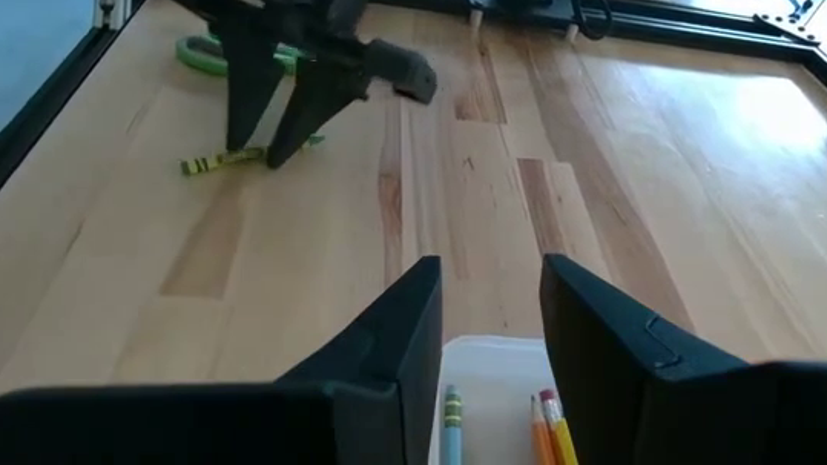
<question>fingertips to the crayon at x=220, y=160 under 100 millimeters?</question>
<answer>no</answer>
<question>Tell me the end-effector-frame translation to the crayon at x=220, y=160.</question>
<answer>left: 152 millimeters / down: 37 millimeters / forward: 205 millimeters</answer>
